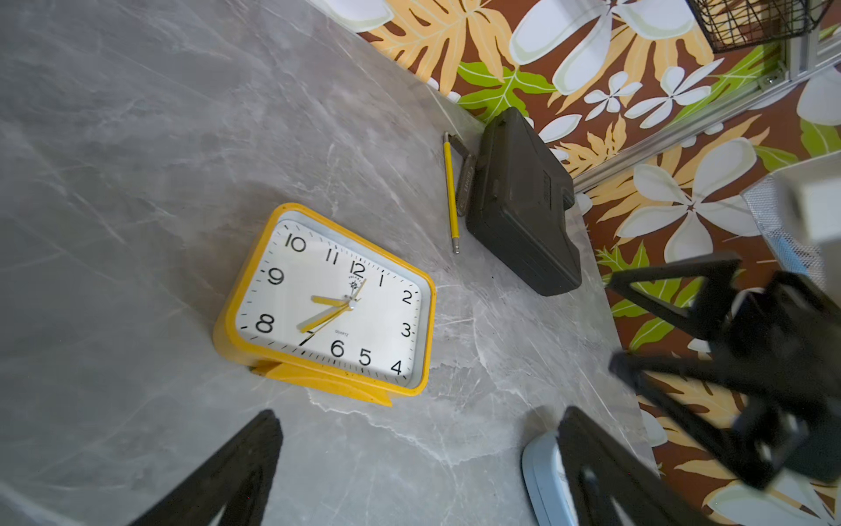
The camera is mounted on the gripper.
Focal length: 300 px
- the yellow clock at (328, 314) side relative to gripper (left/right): left
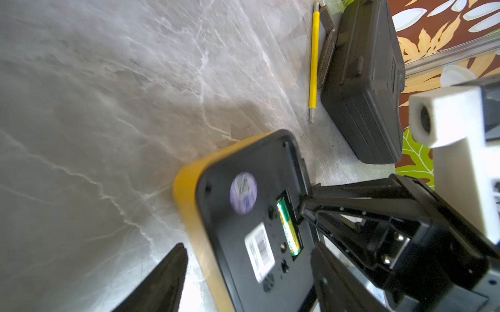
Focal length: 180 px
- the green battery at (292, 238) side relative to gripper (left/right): right
